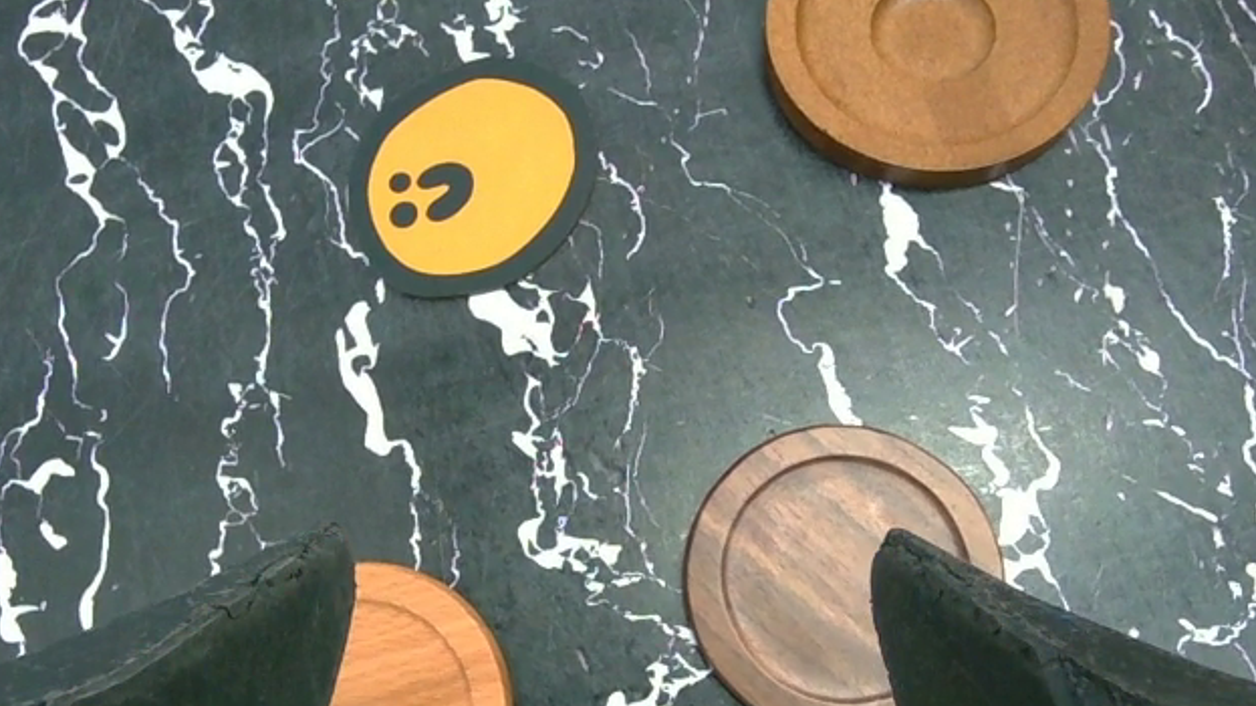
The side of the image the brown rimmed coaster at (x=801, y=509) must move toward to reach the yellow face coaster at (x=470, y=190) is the left.
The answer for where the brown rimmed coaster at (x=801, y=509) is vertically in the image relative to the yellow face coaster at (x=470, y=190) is down.
